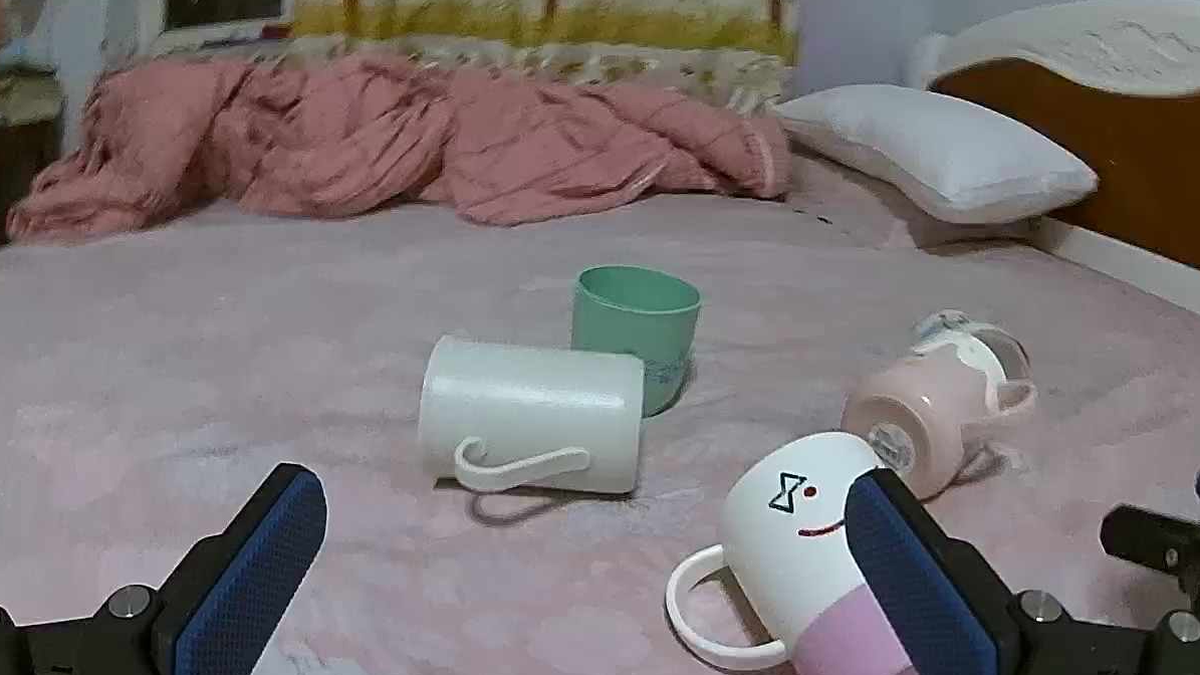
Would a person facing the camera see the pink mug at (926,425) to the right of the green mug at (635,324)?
no
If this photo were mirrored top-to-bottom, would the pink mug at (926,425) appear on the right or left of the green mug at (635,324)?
right
